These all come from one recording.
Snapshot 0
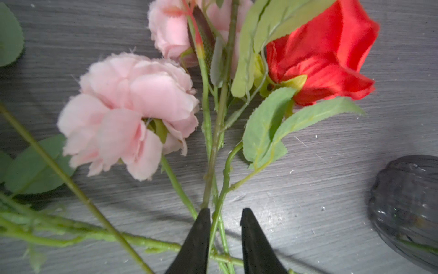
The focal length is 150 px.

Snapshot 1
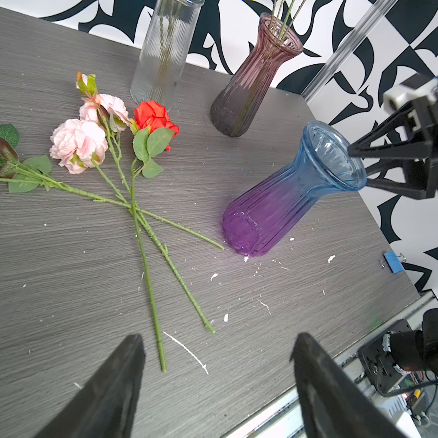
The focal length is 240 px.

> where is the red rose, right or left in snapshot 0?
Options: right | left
right
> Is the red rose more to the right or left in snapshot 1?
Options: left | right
left
